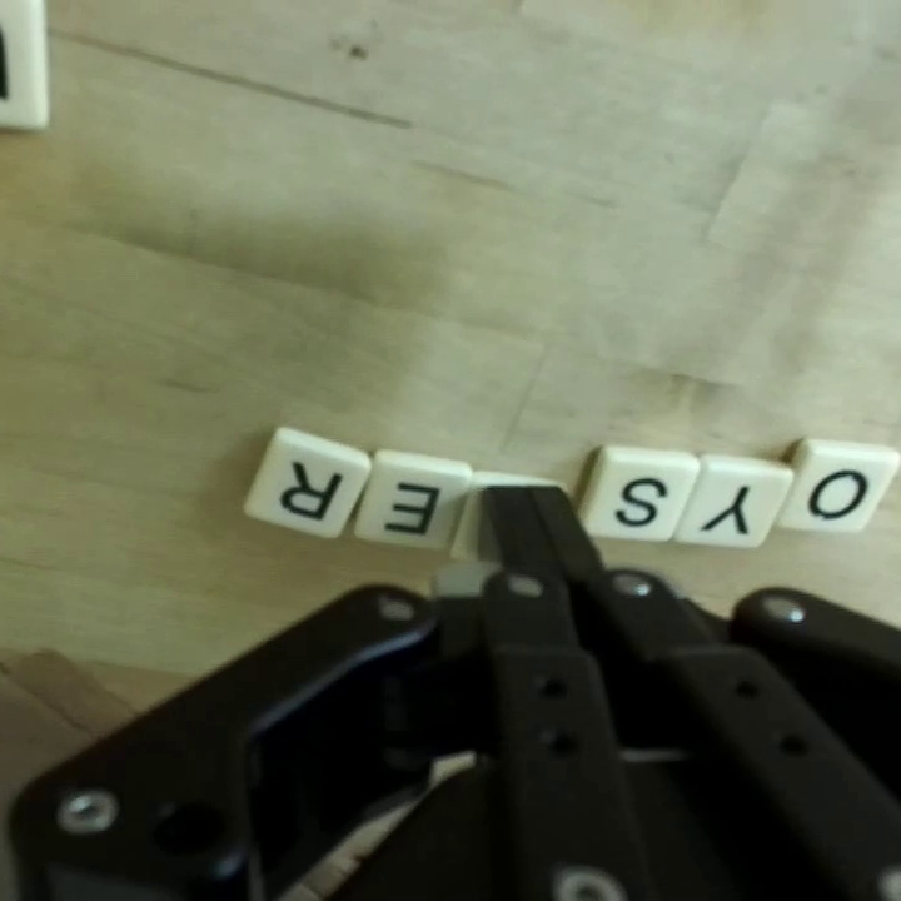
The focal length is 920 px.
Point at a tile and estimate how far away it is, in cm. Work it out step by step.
Position in the image: (310, 479)
Opposite edges: (259, 469), (357, 498)
Apparent span = sqrt((357 - 259)**2 + (498 - 469)**2) = 102 px
Real span ~ 1.9 cm
Distance = focal length * real span / apparent span = 920 * 1.9 / 102 = 17.1 cm
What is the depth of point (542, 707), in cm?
9.4
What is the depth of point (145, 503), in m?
0.171
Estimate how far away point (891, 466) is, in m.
0.174
